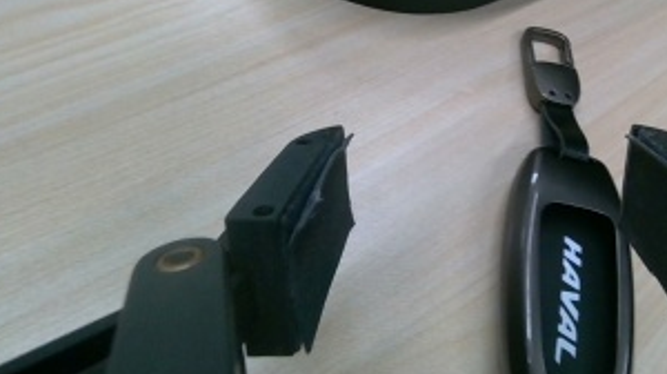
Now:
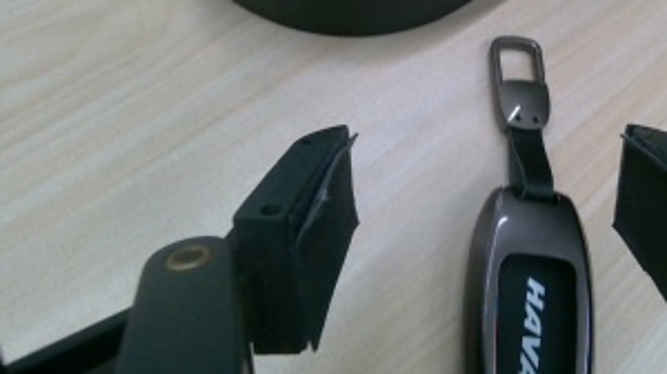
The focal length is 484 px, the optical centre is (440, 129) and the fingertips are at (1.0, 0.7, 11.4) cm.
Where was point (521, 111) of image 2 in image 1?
[554, 87]
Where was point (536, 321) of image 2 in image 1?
[575, 277]
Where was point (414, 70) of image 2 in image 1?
[451, 46]
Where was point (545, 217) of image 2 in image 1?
[583, 175]
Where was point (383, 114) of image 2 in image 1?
[421, 79]
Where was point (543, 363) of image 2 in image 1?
[583, 317]
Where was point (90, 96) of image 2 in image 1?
[136, 29]
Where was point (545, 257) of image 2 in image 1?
[585, 209]
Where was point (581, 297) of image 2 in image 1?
[619, 254]
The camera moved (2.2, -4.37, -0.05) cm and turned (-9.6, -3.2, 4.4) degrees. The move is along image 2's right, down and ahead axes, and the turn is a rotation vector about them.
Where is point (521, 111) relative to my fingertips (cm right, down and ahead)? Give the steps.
Match in image 1: (554, 87)
Lens distortion: small
Without the rotation = (554, 87) rotated by (9.6, 3.2, -4.4) degrees = (580, -8)
Disparity in y = -8 - 111 = -119 px
Pixels from centre = -8 - 129 = -137 px
Depth = (focal length * move down - pixels from centre * move ahead) / disparity = (484 * (-4.37) - (-137) * (-0.05)) / (-119) = (-2115.08 - 6.85) / (-119) = -2121.93 / (-119) = 17.8 cm
Right of the camera = (x - centre x) * depth / focal length = (521 - 440) * 17.8 / 484 = 3.0 cm
Down from the camera = (y - centre y) * depth / focal length = (111 - 129) * 17.8 / 484 = -0.7 cm
Offset = (right, down, depth) - fingertips = (3.0, -0.7, 17.8) - (1.0, 0.7, 11.4) = (2.0, -1.4, 6.4) cm
Would the fingertips close on that exact spot? no
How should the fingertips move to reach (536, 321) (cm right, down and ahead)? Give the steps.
Match in image 1: (575, 277)
Lens distortion: small
Without the rotation = (575, 277) rotated by (9.6, 3.2, -4.4) degrees = (607, 182)
Disparity in y = 182 - 321 = -139 px
Pixels from centre = 182 - 129 = 53 px
Depth = (focal length * move down - pixels from centre * move ahead) / disparity = (484 * (-4.37) - 53 * (-0.05)) / (-139) = (-2115.08 - (-2.65)) / (-139) = -2112.43 / (-139) = 15.2 cm
Right of the camera = (x - centre x) * depth / focal length = (536 - 440) * 15.2 / 484 = 3.0 cm
Down from the camera = (y - centre y) * depth / focal length = (321 - 129) * 15.2 / 484 = 6.0 cm
Offset = (right, down, depth) - fingertips = (3.0, 6.0, 15.2) - (1.0, 0.7, 11.4) = (2.0, 5.3, 3.8) cm
Would the fingertips close on that exact spot? no
